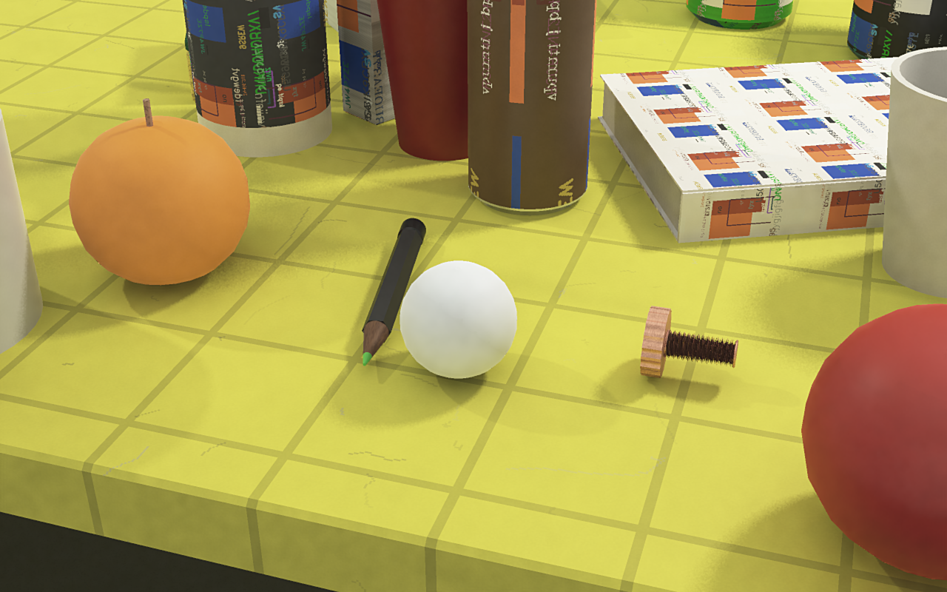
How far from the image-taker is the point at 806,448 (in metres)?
0.32

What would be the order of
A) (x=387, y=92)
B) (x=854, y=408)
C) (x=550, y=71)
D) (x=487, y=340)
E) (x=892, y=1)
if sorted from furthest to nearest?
1. (x=892, y=1)
2. (x=387, y=92)
3. (x=550, y=71)
4. (x=487, y=340)
5. (x=854, y=408)

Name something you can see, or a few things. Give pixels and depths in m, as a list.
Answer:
- ball (458, 320): 0.385 m

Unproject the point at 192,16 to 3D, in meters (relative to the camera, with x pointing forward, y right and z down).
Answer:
(0.546, -0.129, -0.128)

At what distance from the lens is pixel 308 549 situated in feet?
1.17

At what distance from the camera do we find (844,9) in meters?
0.77

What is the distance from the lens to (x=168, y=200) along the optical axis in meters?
0.43

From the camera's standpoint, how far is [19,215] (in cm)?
42.5

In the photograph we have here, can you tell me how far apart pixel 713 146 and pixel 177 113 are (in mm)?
277

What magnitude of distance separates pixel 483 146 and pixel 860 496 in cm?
25.0

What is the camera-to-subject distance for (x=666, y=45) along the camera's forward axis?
70.8 cm

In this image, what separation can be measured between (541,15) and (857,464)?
23.6 centimetres

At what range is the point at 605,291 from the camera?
460mm

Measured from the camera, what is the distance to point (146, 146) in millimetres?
432

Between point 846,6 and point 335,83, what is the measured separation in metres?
0.35

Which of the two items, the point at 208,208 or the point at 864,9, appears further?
the point at 864,9

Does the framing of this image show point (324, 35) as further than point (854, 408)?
Yes

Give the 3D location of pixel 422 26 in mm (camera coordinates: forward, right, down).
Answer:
(526, -22, -119)
